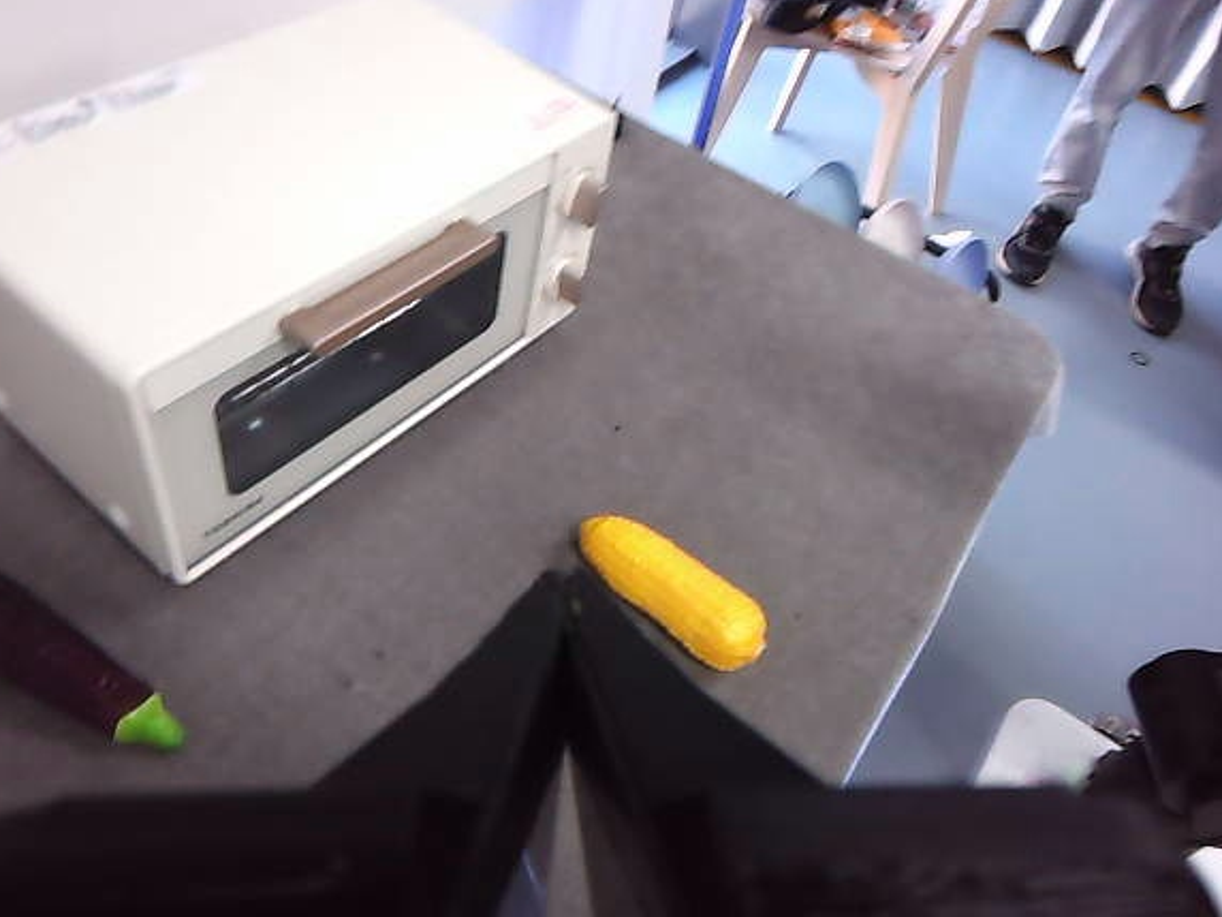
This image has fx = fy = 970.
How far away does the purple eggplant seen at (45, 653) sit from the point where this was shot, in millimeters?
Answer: Estimated at 510 mm.
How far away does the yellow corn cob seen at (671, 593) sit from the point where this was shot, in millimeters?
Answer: Estimated at 584 mm.
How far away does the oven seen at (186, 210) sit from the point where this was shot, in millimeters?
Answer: Estimated at 495 mm.
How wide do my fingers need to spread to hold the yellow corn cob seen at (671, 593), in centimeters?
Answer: 4.7 cm
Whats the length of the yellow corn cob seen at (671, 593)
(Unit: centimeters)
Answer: close to 13.3 cm
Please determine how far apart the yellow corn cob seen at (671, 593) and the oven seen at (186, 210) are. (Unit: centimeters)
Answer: Around 34.5 cm, point to point.
